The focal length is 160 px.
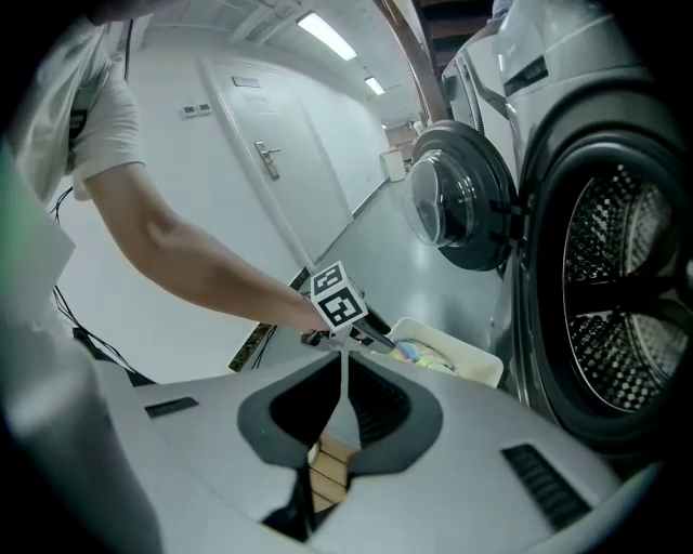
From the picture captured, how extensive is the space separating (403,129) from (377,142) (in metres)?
0.97

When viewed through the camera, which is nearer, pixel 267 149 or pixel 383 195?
pixel 267 149

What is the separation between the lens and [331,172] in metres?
1.79

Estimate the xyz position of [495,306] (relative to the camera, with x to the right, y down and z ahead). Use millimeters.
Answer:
(660, 146, 572)

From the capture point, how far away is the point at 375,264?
47.53 inches

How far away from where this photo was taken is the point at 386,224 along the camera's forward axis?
1.73m

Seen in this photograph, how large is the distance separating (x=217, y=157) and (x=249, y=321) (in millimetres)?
1085

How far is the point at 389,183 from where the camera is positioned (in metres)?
3.63

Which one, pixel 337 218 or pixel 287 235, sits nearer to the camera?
pixel 287 235

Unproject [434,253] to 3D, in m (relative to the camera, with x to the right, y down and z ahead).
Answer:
(0.602, -0.140, 1.038)

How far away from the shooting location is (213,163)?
724 mm

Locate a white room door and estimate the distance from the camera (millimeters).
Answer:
(271, 162), 1082 millimeters

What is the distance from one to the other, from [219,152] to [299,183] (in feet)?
2.39

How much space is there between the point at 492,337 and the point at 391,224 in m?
1.43

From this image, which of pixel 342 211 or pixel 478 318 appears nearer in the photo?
pixel 478 318

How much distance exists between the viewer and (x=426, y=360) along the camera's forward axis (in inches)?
18.59

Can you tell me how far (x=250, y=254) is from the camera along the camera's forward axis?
0.98m

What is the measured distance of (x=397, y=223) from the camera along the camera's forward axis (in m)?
1.64
